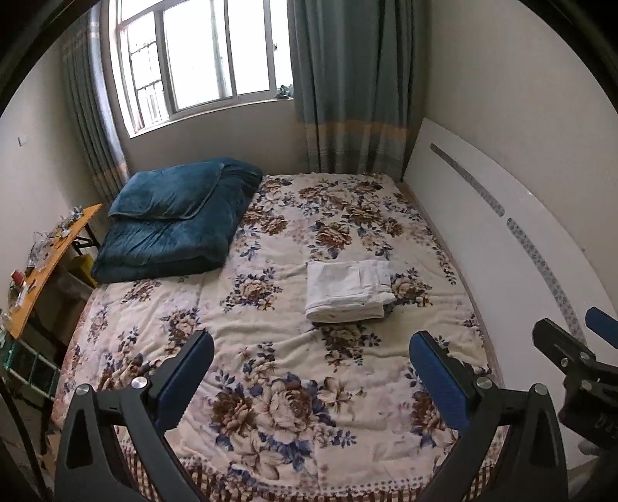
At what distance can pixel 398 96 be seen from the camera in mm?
1144

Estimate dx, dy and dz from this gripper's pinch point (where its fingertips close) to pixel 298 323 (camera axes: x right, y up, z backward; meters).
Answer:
(-0.041, -0.163, -0.628)

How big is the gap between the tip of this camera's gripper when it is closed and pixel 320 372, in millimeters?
580

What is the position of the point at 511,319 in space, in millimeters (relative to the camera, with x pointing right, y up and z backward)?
(688, -195, -582)

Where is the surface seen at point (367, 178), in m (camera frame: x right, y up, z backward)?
(0.358, 0.536, -1.413)

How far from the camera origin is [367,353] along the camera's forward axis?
0.669 m

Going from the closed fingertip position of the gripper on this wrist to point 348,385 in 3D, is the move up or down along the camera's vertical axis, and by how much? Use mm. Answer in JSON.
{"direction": "down", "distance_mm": 314}

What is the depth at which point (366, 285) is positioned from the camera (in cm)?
71.3

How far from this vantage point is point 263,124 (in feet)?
4.625

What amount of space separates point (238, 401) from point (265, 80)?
72.22 inches

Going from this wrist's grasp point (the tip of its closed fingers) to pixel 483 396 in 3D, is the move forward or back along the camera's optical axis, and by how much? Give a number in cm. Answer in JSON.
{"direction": "back", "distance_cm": 7.2}

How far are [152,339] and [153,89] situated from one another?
76.96 inches

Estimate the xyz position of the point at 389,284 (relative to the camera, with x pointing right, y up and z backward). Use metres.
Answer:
(0.243, -0.068, -0.713)

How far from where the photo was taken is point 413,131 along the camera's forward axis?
1313 mm

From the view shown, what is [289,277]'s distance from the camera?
0.900 metres

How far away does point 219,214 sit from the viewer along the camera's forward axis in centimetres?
99.5

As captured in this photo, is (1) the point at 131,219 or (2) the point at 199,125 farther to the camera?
(2) the point at 199,125

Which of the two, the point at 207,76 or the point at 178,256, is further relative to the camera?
the point at 207,76

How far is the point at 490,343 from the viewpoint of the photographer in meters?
0.646

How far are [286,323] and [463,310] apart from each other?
656 millimetres

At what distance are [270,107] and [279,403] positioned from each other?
5.344ft

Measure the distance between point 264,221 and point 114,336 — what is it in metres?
0.886

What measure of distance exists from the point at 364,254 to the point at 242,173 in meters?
0.809

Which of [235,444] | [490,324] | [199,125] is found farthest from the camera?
[199,125]

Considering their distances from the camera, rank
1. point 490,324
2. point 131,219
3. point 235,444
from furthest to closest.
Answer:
1. point 131,219
2. point 490,324
3. point 235,444

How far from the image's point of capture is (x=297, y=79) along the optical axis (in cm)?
112.6
